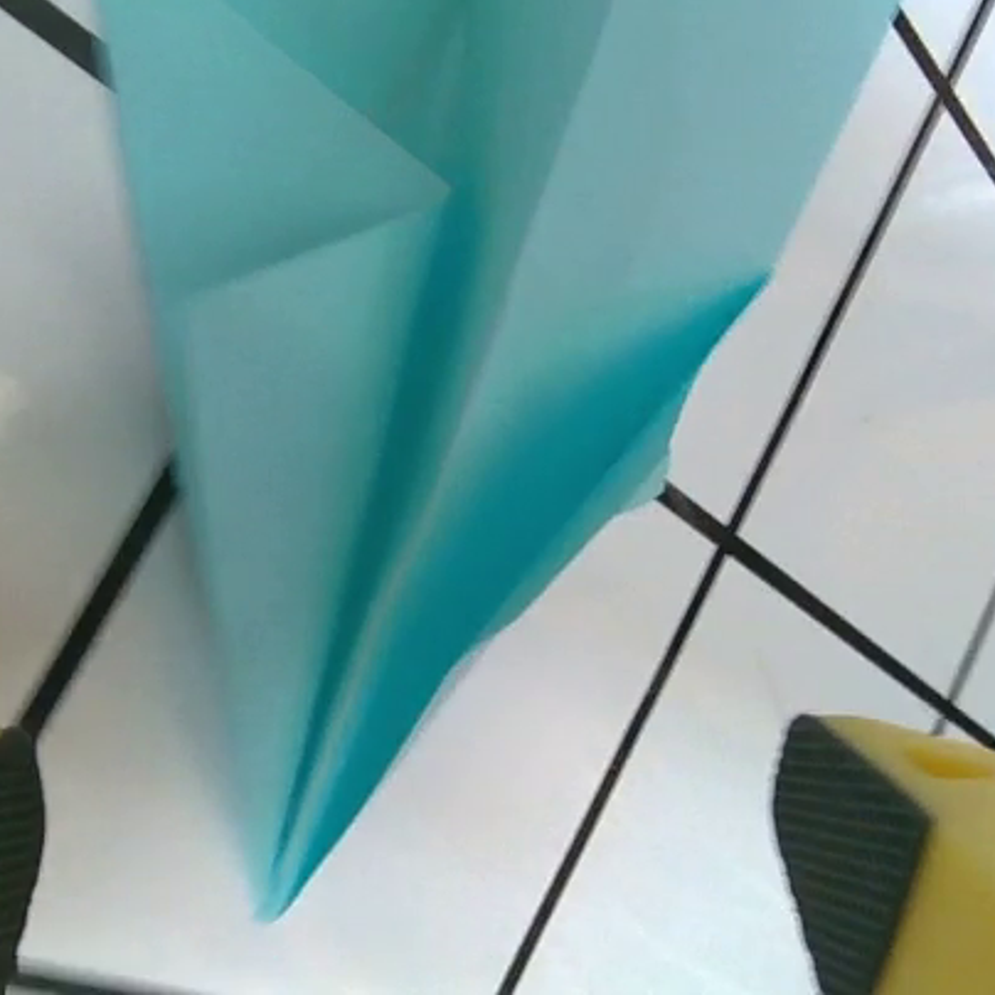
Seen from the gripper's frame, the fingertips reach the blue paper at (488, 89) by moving 1.2 cm right, 5.2 cm up and 7.3 cm forward.
